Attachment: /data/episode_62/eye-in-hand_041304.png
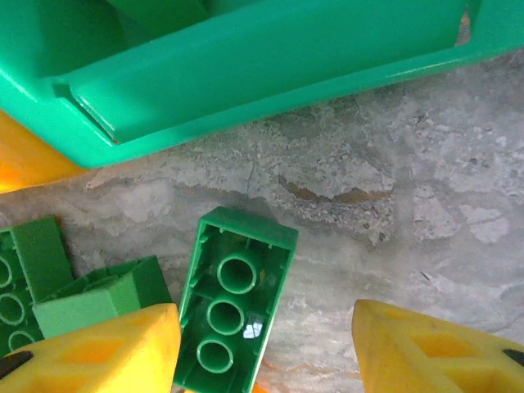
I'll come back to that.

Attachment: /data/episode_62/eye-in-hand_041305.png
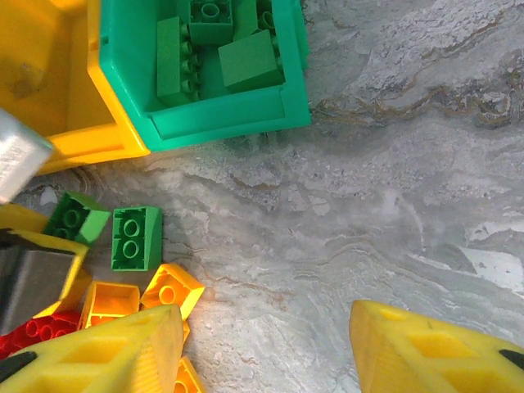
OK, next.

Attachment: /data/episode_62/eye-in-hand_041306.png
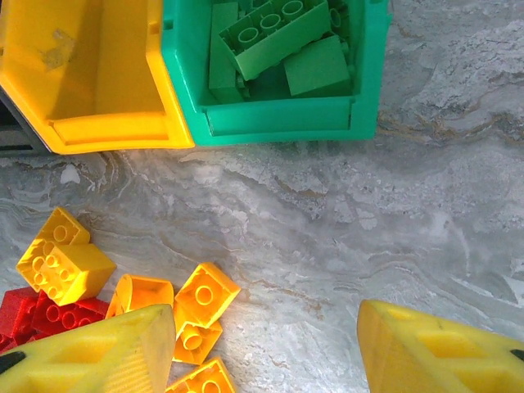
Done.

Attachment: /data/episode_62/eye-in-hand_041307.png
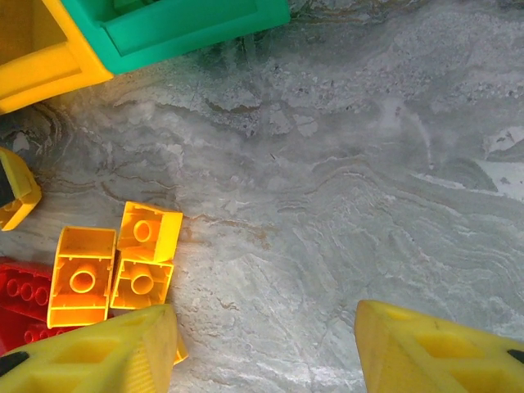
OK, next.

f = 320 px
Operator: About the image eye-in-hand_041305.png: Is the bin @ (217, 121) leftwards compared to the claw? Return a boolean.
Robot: true
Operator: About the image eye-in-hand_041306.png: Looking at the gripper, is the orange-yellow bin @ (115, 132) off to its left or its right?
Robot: It's left for the orange-yellow bin @ (115, 132).
